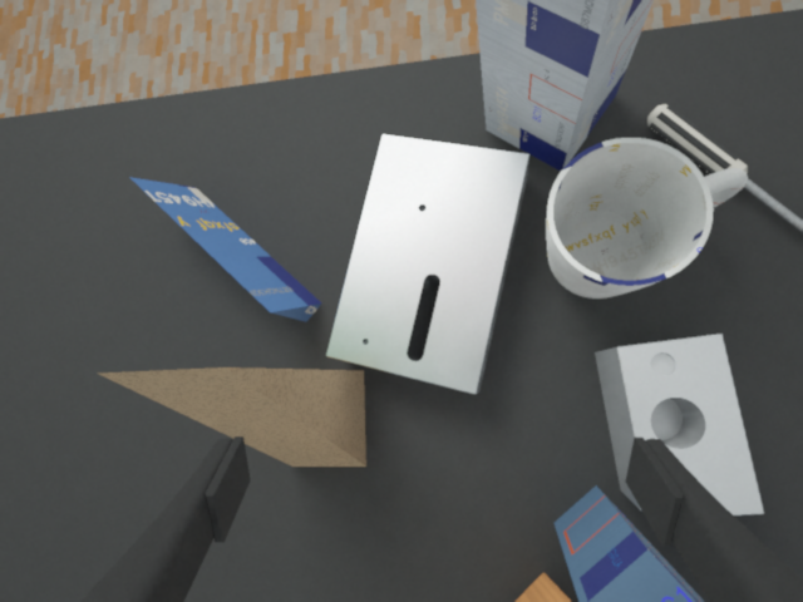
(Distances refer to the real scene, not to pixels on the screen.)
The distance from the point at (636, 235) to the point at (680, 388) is 11.8 cm.
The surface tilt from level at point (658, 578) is 0 deg.
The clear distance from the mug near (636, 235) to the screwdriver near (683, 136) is 2.9 cm.
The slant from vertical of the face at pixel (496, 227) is 90 deg.
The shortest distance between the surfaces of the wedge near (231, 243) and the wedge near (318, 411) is 3.8 cm.
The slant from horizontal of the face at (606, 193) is 85 deg.
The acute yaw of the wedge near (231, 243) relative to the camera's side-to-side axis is 42 deg.
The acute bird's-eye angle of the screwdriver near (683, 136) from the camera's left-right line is 47 deg.
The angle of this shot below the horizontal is 75 deg.
